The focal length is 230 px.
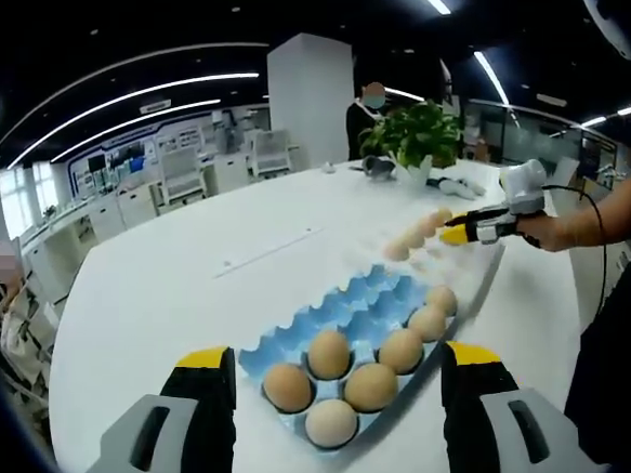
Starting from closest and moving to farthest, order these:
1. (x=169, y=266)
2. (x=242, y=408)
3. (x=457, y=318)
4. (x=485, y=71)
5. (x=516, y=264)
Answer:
(x=242, y=408)
(x=457, y=318)
(x=516, y=264)
(x=169, y=266)
(x=485, y=71)

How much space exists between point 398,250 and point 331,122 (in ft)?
10.449

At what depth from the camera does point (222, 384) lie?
0.071 meters

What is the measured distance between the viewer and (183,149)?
6.411 feet

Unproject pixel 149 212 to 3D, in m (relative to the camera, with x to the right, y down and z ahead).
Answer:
(-1.729, -0.253, 1.927)

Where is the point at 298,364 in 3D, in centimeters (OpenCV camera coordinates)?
(-1.8, 11.8, 18.9)

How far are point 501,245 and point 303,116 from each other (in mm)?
3169

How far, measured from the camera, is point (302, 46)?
2.432m

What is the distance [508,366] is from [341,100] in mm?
3629

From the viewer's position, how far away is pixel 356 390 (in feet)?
0.492

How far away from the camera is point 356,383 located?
0.154 metres

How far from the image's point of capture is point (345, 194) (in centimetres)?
75.1

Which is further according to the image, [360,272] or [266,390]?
[360,272]

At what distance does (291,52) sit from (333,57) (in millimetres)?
651

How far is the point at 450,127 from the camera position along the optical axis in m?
0.643

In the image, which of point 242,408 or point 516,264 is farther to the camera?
point 516,264

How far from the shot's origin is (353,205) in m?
0.654

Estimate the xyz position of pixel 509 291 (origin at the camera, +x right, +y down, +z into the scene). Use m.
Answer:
(0.311, 0.089, 0.265)

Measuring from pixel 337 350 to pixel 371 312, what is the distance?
8.0 centimetres

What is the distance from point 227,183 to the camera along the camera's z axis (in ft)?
7.882

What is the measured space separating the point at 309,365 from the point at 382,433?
9.8 centimetres

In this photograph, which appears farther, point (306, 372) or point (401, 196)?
point (401, 196)

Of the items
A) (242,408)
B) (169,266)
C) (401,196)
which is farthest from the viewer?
(401,196)
